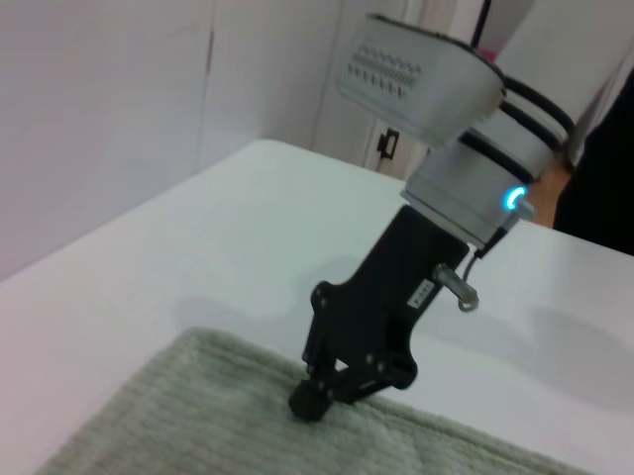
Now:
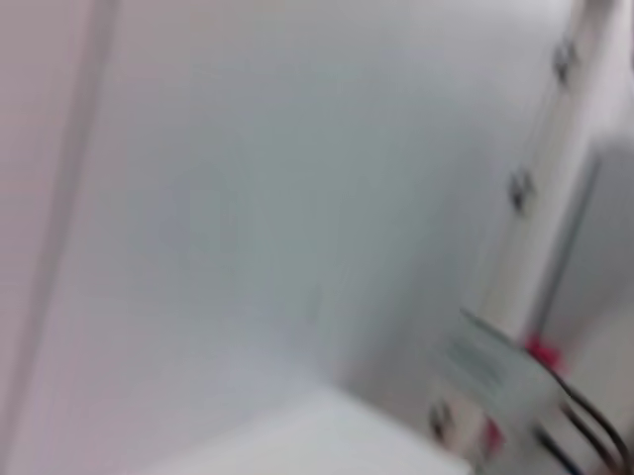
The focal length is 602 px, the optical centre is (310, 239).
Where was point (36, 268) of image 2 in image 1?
out of view
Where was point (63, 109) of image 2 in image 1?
out of view
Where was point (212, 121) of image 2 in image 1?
out of view
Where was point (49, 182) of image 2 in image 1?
out of view
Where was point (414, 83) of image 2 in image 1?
out of view
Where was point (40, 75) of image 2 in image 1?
out of view
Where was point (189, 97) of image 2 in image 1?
out of view
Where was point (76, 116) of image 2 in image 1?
out of view
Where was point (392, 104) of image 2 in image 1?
out of view
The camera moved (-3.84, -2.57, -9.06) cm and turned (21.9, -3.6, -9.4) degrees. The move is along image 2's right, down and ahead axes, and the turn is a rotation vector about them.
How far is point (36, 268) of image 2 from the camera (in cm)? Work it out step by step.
Match in image 1: out of view, so can't triangulate
Depth by eye ≈ 36.0 cm
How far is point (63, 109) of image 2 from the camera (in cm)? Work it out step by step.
Match in image 1: out of view, so can't triangulate
Depth by eye ≈ 34.1 cm
